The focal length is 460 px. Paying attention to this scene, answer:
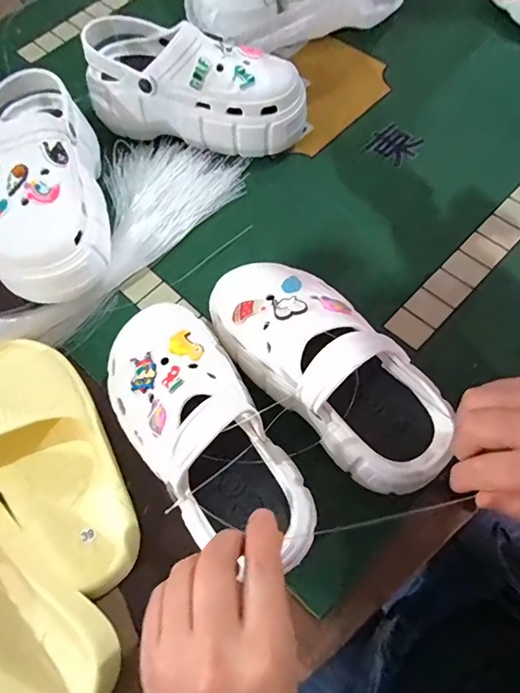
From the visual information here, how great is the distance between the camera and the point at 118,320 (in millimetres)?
470

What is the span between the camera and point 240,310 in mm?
371

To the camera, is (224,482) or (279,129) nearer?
(224,482)

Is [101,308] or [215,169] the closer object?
[101,308]

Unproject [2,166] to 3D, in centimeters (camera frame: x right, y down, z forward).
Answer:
(-24.1, -16.8, 43.1)

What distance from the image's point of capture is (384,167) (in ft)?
1.784

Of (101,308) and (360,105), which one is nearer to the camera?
(101,308)

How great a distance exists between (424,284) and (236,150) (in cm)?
27.0

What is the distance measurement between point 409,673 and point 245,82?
0.574 m

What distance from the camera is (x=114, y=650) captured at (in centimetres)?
32.2

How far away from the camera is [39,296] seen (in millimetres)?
435

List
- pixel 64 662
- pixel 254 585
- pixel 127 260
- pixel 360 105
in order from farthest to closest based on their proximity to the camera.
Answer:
pixel 360 105
pixel 127 260
pixel 64 662
pixel 254 585

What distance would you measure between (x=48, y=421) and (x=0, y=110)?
13.43 inches

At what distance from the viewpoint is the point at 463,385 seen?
42.3cm

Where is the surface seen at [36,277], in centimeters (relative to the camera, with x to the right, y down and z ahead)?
(-20.3, -6.2, 41.7)

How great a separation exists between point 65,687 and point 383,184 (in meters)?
0.554

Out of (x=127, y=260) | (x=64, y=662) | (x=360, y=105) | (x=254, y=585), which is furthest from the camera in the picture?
(x=360, y=105)

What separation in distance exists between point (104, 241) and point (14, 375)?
0.513ft

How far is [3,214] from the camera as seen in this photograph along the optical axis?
0.419 metres

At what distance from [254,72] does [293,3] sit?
0.684 feet

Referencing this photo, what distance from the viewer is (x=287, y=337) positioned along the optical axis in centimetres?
34.6

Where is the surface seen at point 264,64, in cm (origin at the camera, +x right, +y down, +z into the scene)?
(0.5, -30.4, 50.2)

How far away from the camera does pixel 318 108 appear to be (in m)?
0.619
